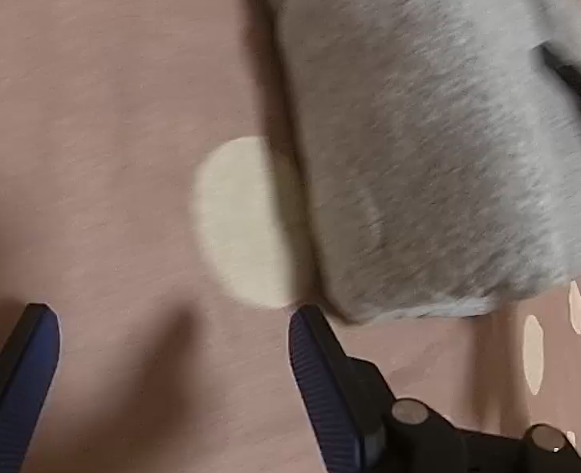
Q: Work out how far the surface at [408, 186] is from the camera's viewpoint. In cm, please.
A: 18.0 cm
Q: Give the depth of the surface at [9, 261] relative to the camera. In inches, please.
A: 4.6 in
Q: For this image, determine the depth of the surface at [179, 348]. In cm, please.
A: 14.9 cm
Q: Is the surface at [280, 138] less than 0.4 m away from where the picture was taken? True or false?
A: True
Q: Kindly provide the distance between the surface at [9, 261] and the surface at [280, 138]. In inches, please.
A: 5.0 in
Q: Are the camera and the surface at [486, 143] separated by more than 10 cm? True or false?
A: True
